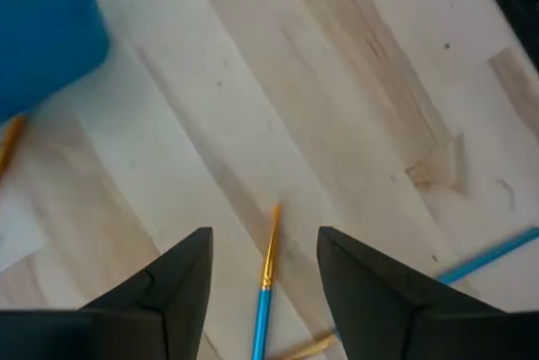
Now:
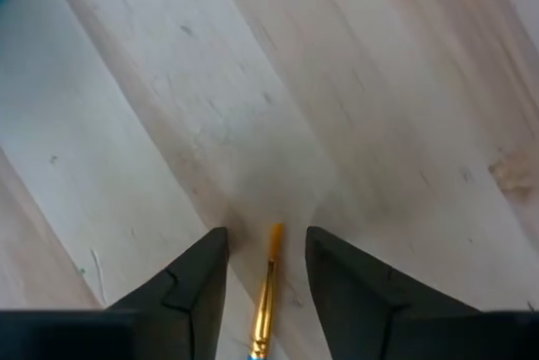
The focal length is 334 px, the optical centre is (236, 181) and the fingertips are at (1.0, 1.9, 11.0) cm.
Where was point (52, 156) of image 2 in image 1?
[132, 162]
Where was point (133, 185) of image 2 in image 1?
[185, 182]
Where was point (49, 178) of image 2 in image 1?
[130, 177]
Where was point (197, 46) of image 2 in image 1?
[226, 94]
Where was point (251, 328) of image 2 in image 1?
[261, 272]
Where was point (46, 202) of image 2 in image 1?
[128, 192]
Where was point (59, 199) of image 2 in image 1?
[136, 190]
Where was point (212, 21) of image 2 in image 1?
[235, 79]
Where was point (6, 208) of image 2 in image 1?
[102, 196]
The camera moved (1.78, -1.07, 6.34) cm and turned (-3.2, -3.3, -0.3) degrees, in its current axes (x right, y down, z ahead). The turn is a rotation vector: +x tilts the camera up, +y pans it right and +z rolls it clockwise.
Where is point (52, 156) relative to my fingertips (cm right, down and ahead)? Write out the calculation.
Same point in image 1: (132, 162)
Lens distortion: small
With the camera's turn undone = (132, 162) rotated by (3.2, 3.3, 0.3) degrees = (152, 143)
Parallax in x = 152 − 52 = 100 px
Pixels from centre = 152 − 236 = -84 px
Depth = (focal length × move right − pixels from centre × move ahead) ÷ parallax = (334 × 1.78 − (-84) × 6.34) ÷ 100 = (594.52 − (-532.56)) ÷ 100 = 1127.08 ÷ 100 = 11.3 cm
Right of the camera = (x − centre x) × depth ÷ focal length = (52 − 236) × 11.3 ÷ 334 = -6.2 cm
Down from the camera = (y − centre y) × depth ÷ focal length = (156 − 181) × 11.3 ÷ 334 = -0.8 cm
From the fingertips = (right, down, depth) − fingertips = (-6.2, -0.8, 11.3) − (1.0, 1.9, 11.0) = (-7.2, -2.7, 0.3) cm
If I closed now, would that point be between the fingertips? no
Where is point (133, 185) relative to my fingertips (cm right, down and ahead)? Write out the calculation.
Same point in image 1: (185, 182)
Lens distortion: small
With the camera's turn undone = (185, 182) rotated by (3.2, 3.3, 0.3) degrees = (205, 163)
Parallax in x = 205 − 133 = 72 px
Pixels from centre = 205 − 236 = -31 px
Depth = (focal length × move right − pixels from centre × move ahead) ÷ parallax = (334 × 1.78 − (-31) × 6.34) ÷ 72 = (594.52 − (-196.54)) ÷ 72 = 791.06 ÷ 72 = 11.0 cm
Right of the camera = (x − centre x) × depth ÷ focal length = (133 − 236) × 11.0 ÷ 334 = -3.4 cm
Down from the camera = (y − centre y) × depth ÷ focal length = (185 − 181) × 11.0 ÷ 334 = 0.1 cm
From the fingertips = (right, down, depth) − fingertips = (-3.4, 0.1, 11.0) − (1.0, 1.9, 11.0) = (-4.4, -1.8, 0.0) cm
If I closed now, would that point be between the fingertips? maybe
